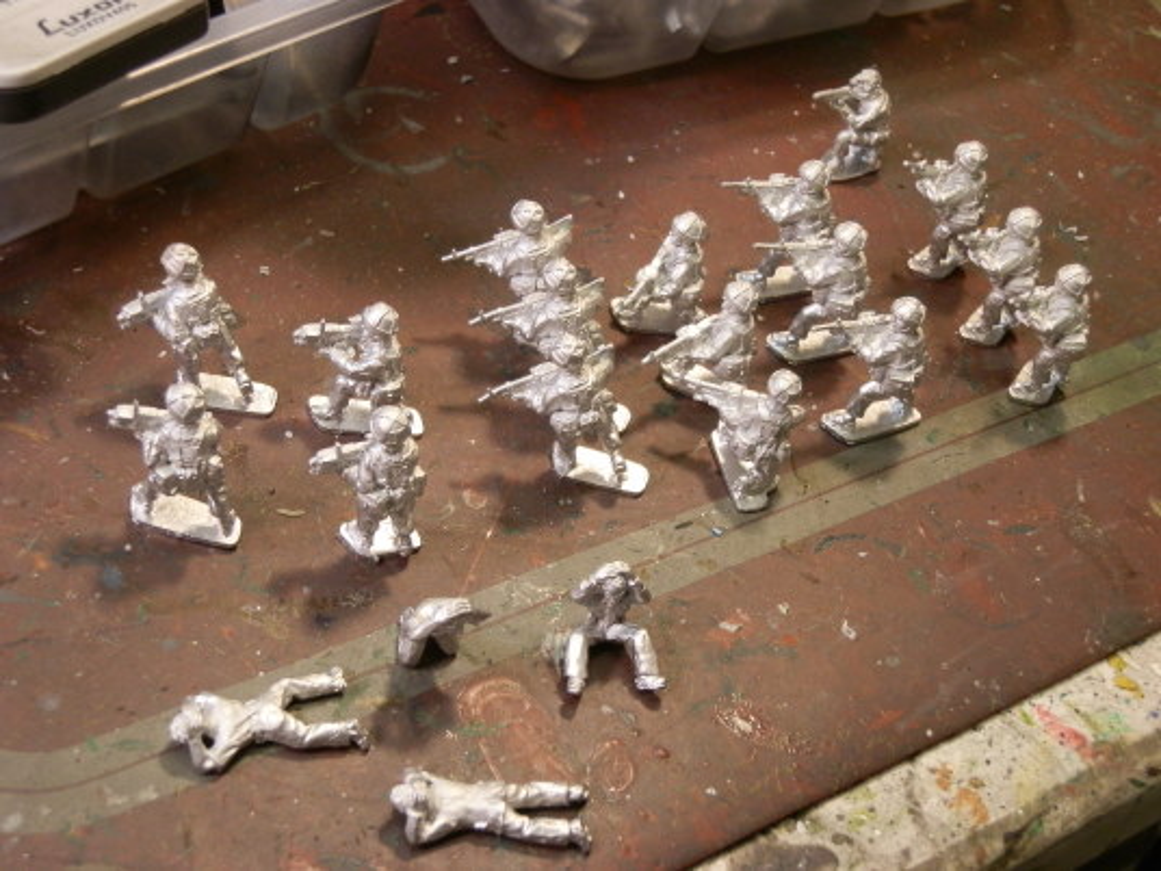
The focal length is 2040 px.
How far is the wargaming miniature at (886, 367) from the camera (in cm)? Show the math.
Endpoints: (896, 298), (883, 437)
Physical span ≈ 2.0 cm
Apparent span = √((896 − 883)² + (437 − 298)²) = 140 px
Distance from the camera = focal length × physical span / apparent span = 2040 × 2.0 / 140 = 29.1 cm
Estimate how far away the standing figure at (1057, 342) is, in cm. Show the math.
Endpoints: (1061, 266), (1043, 405)
Physical span ≈ 2.1 cm
Apparent span = √((1061 − 1043)² + (405 − 266)²) = 140 px
Distance from the camera = focal length × physical span / apparent span = 2040 × 2.1 / 140 = 30.6 cm
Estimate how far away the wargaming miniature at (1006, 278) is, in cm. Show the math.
Endpoints: (1011, 210), (996, 345)
Physical span ≈ 2.1 cm
Apparent span = √((1011 − 996)² + (345 − 210)²) = 136 px
Distance from the camera = focal length × physical span / apparent span = 2040 × 2.1 / 136 = 31.5 cm
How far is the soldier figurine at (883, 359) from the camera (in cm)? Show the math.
Endpoints: (899, 297), (886, 436)
Physical span ≈ 2.0 cm
Apparent span = √((899 − 886)² + (436 − 297)²) = 140 px
Distance from the camera = focal length × physical span / apparent span = 2040 × 2.0 / 140 = 29.1 cm
